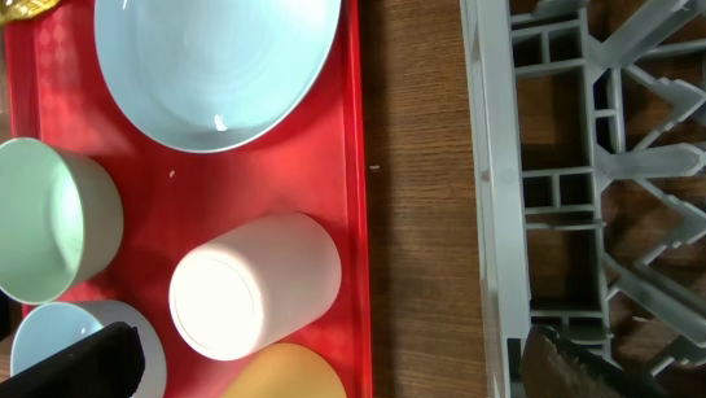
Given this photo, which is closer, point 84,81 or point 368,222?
point 368,222

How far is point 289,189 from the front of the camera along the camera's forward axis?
0.895 feet

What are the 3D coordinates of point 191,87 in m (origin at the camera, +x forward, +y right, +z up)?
(0.285, -0.113, 0.078)

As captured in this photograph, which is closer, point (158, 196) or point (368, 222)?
point (368, 222)

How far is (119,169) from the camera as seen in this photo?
314mm

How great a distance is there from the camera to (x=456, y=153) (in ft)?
0.797

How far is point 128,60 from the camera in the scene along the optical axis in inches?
11.47

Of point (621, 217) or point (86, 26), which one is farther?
point (86, 26)

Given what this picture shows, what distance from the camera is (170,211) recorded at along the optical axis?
11.89 inches

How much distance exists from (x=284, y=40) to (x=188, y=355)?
0.234 meters

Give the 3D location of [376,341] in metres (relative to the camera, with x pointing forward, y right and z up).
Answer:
(0.264, 0.014, -0.089)

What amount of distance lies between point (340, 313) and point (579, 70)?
7.44 inches

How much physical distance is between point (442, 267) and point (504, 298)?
0.349 feet

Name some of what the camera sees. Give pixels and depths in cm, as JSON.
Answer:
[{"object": "grey rack", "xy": [603, 153], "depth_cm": 20.4}]

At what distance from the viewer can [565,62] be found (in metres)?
0.205

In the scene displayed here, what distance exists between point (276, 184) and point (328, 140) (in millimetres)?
46

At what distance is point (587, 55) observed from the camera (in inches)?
7.99

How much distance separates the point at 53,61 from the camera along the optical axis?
329 mm
